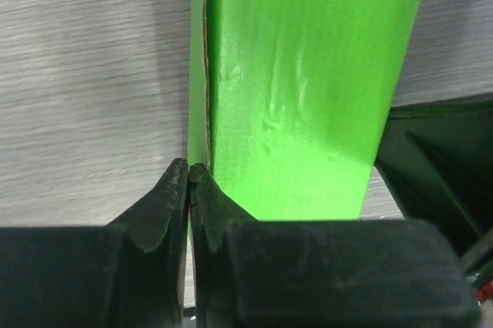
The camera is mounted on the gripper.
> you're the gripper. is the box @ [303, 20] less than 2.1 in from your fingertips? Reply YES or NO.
NO.
